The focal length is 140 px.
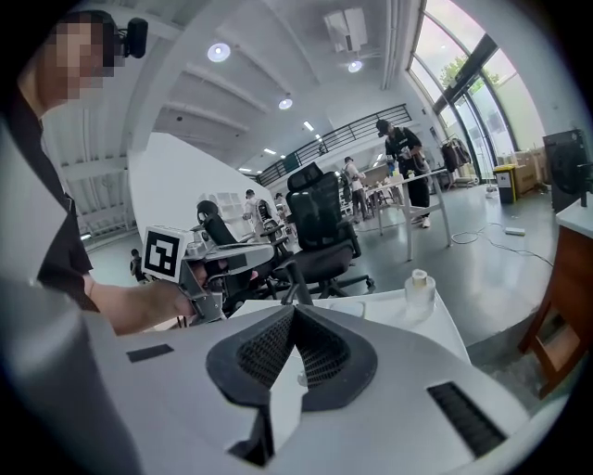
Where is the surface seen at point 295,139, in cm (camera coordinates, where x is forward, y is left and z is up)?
(612.8, 3.3, 480.2)

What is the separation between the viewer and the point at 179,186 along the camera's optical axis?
7.172 feet

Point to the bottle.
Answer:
(419,292)

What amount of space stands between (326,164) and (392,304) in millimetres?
6353

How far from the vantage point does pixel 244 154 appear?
705.2 centimetres

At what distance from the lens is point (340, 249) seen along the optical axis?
876 millimetres

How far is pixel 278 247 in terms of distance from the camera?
3.816ft

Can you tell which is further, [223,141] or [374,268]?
[223,141]

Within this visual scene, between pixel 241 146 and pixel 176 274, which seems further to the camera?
pixel 241 146

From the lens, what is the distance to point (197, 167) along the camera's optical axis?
8.806 ft

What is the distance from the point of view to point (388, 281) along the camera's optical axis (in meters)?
1.027

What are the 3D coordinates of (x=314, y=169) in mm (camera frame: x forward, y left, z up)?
(1130, -161, 578)

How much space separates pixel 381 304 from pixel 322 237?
2.924 ft

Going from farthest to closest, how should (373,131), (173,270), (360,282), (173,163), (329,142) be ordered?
(329,142) > (373,131) > (173,163) > (360,282) > (173,270)

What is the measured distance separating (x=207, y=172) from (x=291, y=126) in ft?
16.804

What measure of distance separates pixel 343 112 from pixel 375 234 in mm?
5899

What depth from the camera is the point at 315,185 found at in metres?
1.168

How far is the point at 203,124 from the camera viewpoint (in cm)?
449.8
